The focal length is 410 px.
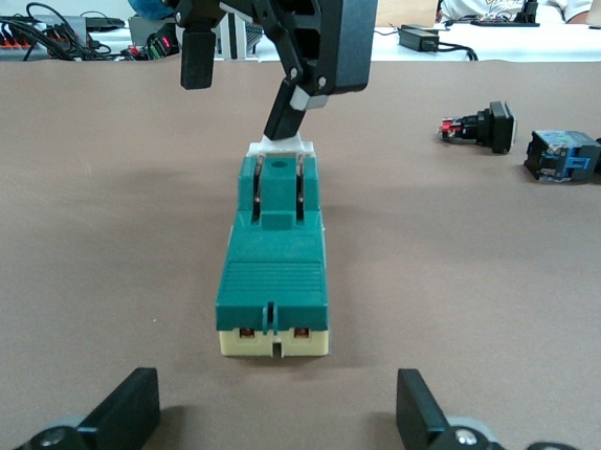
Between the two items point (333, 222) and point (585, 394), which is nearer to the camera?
point (585, 394)

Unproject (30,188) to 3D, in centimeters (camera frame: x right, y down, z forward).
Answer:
(-19.4, -2.6, 29.2)

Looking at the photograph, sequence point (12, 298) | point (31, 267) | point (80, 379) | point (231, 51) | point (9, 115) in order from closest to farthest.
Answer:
point (80, 379)
point (12, 298)
point (31, 267)
point (9, 115)
point (231, 51)

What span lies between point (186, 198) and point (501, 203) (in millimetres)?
218

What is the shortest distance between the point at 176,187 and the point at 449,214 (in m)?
0.19

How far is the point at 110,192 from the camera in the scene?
0.29 m

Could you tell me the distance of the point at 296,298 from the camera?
153mm

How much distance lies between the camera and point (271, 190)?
0.666 ft

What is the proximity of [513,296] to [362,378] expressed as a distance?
0.09 meters

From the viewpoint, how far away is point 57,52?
688 millimetres

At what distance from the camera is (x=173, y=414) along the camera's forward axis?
0.469 feet

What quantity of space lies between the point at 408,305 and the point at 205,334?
0.10 meters

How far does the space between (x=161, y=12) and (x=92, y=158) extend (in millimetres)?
569

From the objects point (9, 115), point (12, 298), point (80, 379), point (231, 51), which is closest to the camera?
point (80, 379)

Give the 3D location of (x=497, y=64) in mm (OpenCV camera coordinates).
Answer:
(338, -275, 695)

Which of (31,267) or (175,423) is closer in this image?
(175,423)

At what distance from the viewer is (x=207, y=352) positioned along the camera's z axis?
167mm

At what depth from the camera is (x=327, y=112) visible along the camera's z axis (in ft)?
1.50

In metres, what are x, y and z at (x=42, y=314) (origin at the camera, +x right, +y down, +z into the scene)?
(-0.119, 0.041, 0.185)

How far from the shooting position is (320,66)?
20.5 cm

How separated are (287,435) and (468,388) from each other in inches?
2.82

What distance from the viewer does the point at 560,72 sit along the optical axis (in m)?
0.64

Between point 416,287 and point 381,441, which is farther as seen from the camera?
point 416,287
